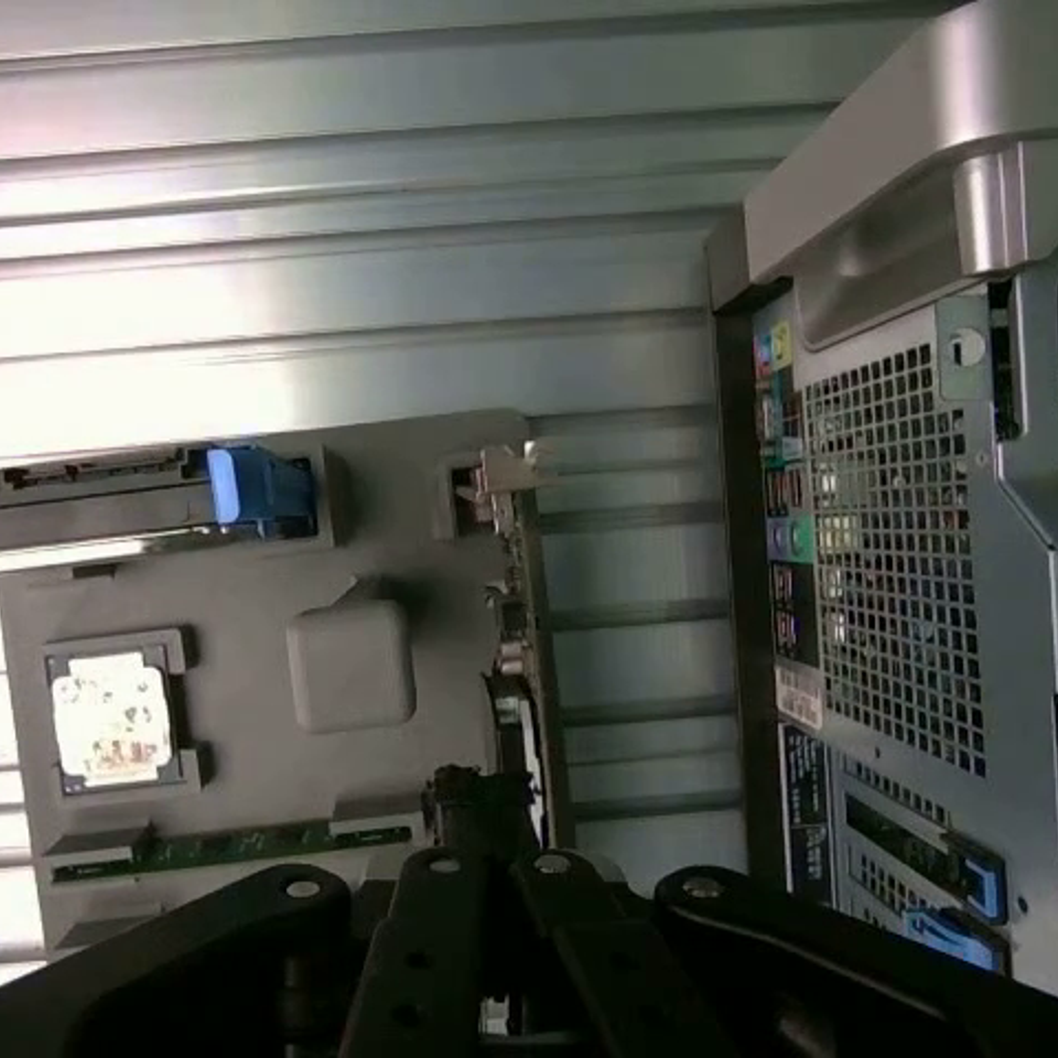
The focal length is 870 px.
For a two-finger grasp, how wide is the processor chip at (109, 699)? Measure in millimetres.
about 43 millimetres
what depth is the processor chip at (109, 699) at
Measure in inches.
about 13.2 inches
